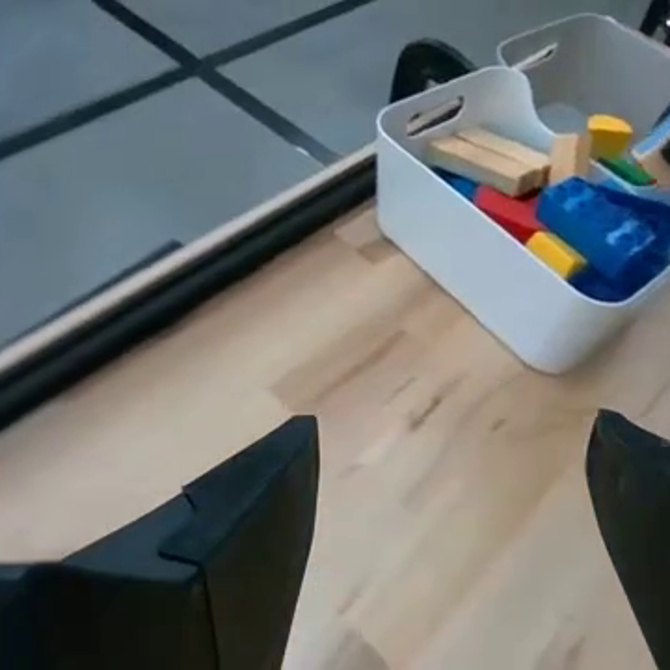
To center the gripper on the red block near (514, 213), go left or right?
right

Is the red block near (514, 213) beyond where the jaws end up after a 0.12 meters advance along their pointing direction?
Yes.

